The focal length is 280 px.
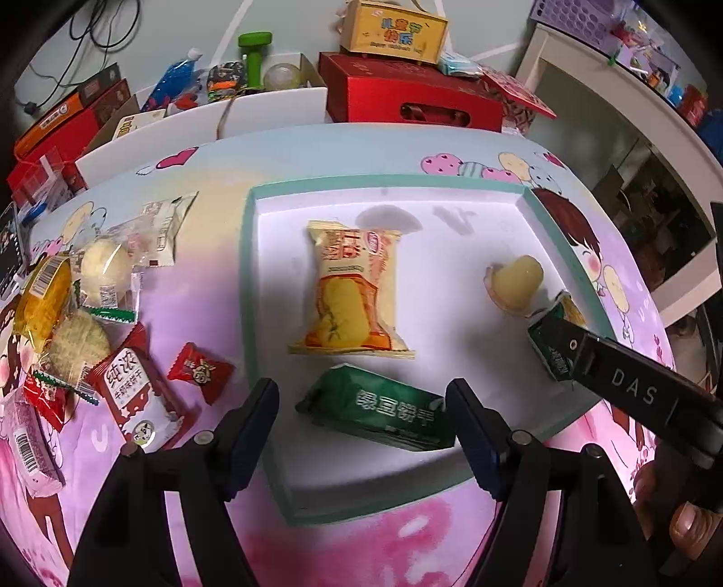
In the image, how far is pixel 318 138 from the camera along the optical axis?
0.286 metres

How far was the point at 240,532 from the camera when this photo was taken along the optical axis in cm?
11.5

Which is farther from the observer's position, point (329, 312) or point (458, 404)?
point (329, 312)

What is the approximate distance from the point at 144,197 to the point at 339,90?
339 mm

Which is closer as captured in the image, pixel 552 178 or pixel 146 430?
pixel 146 430

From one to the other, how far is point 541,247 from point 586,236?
10.4 centimetres

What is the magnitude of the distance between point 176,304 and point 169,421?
9.0 cm

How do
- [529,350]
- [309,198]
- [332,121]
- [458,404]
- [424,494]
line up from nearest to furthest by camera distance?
[458,404] → [424,494] → [529,350] → [309,198] → [332,121]

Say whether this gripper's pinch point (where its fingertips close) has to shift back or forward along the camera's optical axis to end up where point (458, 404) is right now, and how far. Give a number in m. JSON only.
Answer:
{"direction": "back", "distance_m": 0.036}

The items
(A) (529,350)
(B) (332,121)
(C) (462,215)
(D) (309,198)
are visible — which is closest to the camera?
(A) (529,350)

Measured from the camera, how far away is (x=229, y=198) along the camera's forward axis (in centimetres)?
22.3

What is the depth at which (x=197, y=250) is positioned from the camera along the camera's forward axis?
0.639 feet

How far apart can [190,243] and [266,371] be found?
13.1cm

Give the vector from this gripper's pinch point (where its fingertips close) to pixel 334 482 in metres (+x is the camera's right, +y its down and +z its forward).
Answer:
(-0.014, 0.064, 0.007)

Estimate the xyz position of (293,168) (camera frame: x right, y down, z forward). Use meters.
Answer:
(-0.068, -0.145, 0.251)

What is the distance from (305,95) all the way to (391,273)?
0.306 metres

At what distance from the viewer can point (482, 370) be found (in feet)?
0.585

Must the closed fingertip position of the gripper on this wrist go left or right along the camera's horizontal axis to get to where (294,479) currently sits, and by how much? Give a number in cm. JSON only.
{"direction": "left", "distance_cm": 3.7}

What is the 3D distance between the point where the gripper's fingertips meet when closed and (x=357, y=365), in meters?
0.040

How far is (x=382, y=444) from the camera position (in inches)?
5.92

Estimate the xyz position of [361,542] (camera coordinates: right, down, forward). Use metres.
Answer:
(0.001, 0.137, 0.122)

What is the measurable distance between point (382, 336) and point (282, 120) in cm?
34.5

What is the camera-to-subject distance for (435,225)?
9.25 inches

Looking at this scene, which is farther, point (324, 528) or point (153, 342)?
point (153, 342)

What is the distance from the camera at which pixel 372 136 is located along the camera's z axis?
0.302 meters

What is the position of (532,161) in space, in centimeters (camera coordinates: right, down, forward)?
(26.8, -23.4, 32.6)

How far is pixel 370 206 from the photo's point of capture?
0.234 meters
